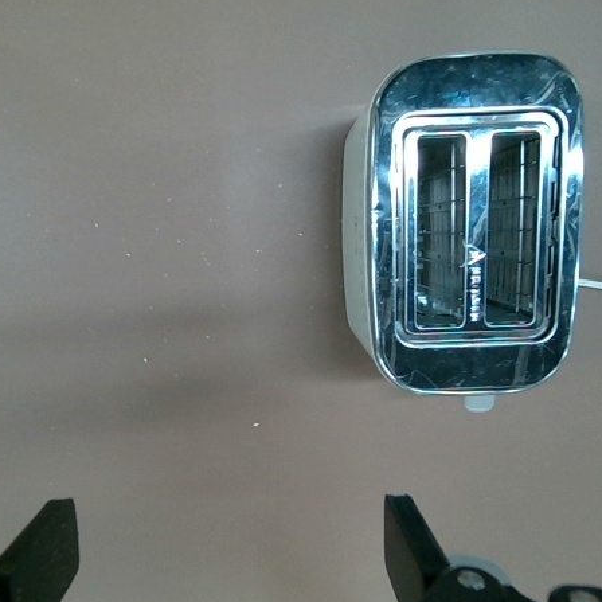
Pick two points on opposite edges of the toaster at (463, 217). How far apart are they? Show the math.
Physical size ≈ 24.2 cm
Edges: (463, 55), (463, 394)
Size in the image = 394 − 55 = 339 px
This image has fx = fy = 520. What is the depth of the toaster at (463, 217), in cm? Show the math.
Distance from the camera = focal length × physical size ÷ size in the image = 520 × 24.2 ÷ 339 = 37.1 cm
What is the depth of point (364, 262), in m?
0.398
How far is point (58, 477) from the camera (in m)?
0.606
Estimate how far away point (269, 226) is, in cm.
55.4
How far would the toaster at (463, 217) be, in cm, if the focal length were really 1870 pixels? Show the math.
Distance from the camera = focal length × physical size ÷ size in the image = 1870 × 24.2 ÷ 339 = 133.5 cm
